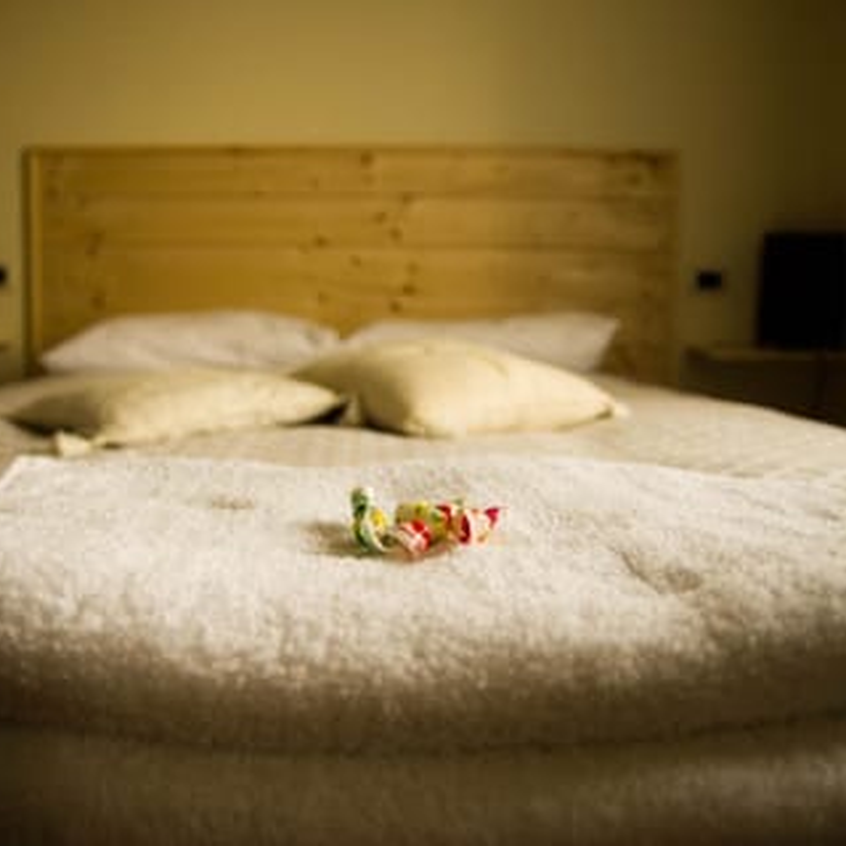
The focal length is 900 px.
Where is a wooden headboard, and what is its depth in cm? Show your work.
Pixel: (356, 237)
Endpoints: (27, 232), (669, 242)
Size in the image = sqrt((669 - 27)^2 + (242 - 232)^2) = 642 px
Actual size: about 184.8 cm
Depth = focal length * actual size / size in the image = 900 * 184.8 / 642 = 259.1 cm
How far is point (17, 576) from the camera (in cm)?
77.9
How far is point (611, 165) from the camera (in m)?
2.58
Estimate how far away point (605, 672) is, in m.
0.75
